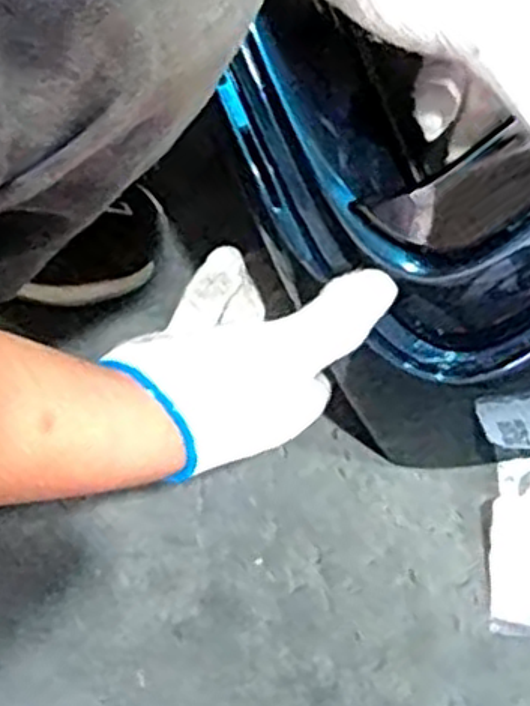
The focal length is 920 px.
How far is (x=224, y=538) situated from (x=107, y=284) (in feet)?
0.59

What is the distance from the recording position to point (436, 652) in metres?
0.53

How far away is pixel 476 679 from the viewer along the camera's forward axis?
1.728 ft

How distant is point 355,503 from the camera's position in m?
0.56

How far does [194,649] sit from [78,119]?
35.4cm

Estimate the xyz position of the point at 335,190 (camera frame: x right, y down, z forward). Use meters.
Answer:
(0.033, -0.078, 0.440)

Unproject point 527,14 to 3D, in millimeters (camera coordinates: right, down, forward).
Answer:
(100, -129, 356)

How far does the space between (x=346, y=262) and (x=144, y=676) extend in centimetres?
26.3

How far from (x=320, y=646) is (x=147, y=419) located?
22.1cm

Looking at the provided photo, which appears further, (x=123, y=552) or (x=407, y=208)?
(x=123, y=552)

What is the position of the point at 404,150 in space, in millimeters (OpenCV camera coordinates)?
(67, -98, 449)

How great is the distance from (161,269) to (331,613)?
24.5 centimetres

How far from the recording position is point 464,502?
0.56 meters

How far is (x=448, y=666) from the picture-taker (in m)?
0.53

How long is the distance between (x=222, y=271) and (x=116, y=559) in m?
0.19

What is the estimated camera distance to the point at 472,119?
1.393ft

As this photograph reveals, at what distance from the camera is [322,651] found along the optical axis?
0.54m

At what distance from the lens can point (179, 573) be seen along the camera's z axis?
55.2 centimetres

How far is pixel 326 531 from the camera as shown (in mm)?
553
